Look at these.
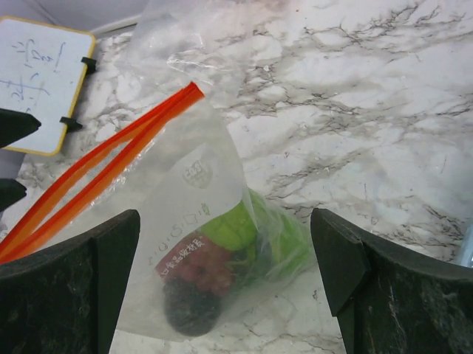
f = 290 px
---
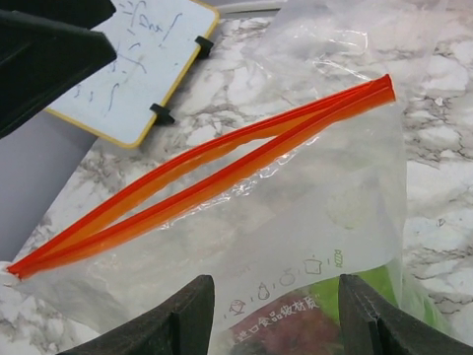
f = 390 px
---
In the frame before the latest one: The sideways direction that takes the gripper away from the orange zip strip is right.
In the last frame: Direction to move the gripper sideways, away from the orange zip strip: left.
